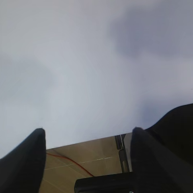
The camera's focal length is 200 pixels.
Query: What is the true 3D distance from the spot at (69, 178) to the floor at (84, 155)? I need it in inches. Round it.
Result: about 7 in
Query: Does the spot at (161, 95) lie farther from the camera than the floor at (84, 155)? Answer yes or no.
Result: no
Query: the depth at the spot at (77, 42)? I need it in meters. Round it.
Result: about 0.29 m
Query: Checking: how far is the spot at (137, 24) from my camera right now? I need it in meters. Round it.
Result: about 0.28 m
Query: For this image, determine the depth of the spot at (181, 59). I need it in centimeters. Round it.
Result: about 28 cm
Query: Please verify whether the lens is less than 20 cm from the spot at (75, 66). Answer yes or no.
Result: no
